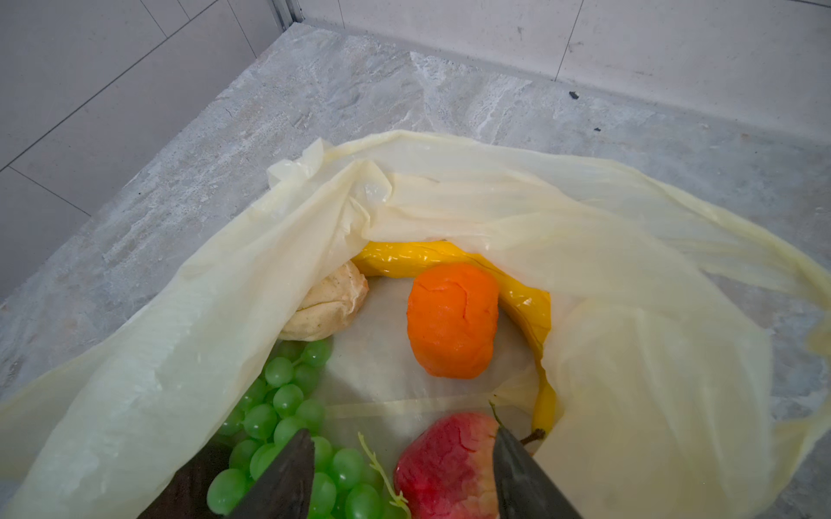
**is the banana at pixel 449,256 right of your jaws? Answer yes or no.**
Yes.

**Does the orange at pixel 451,319 fall outside a 20 cm radius around the gripper's fingertips? Answer yes or no.**
No.

**Along the gripper's pointing axis, does a displacement of 20 cm leave the fingertips short of the plane level with the banana at pixel 449,256? Answer yes or no.**
No.

